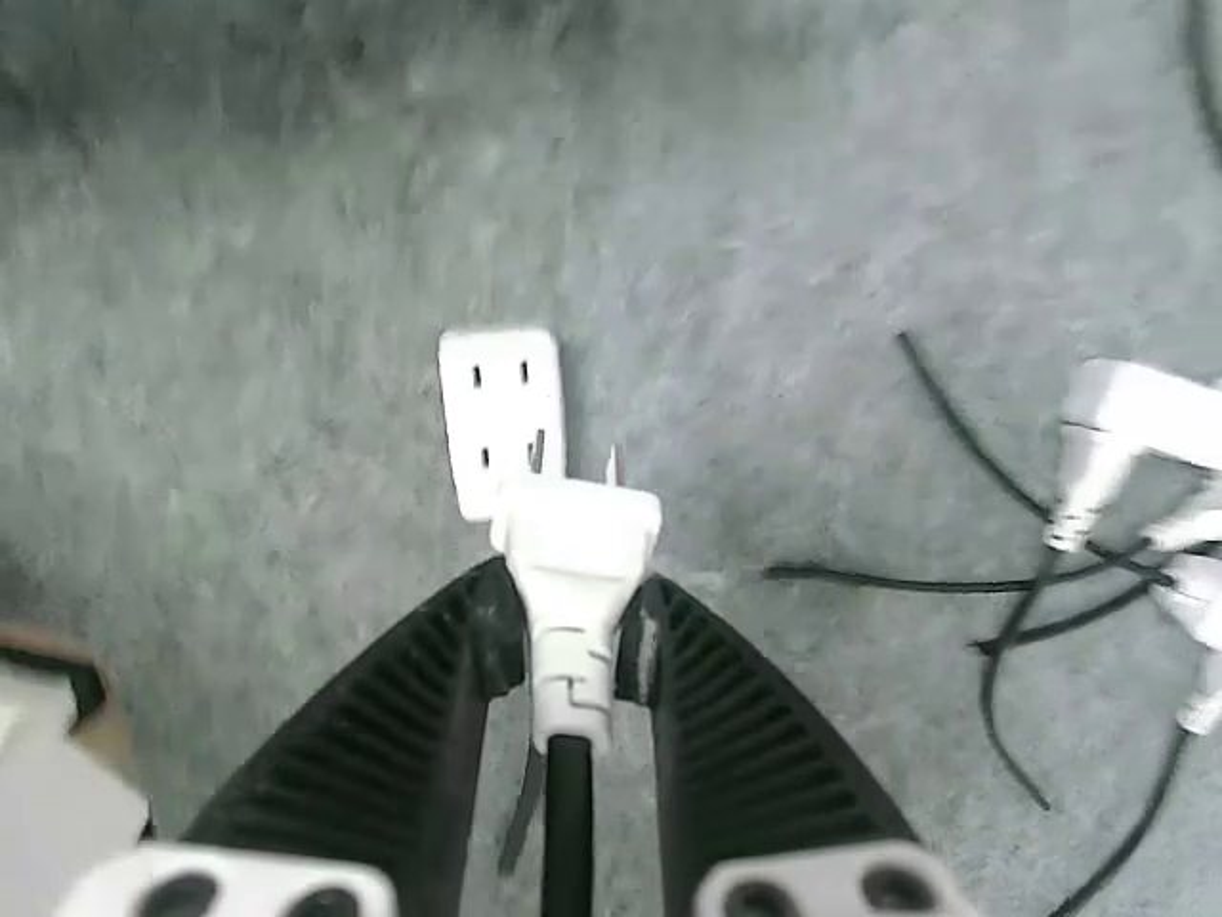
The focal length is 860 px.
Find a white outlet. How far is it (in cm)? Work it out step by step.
Pixel: (503, 396)
Opposite edges: (448, 427), (562, 417)
Size in pixels = sqrt((562 - 448)^2 + (427 - 417)^2) = 114 px
True size ≈ 2.9 cm
Distance = focal length * true size / size in pixels = 860 * 2.9 / 114 = 21.9 cm
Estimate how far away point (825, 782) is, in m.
0.089
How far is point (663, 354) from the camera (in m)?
0.243
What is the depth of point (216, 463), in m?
0.229
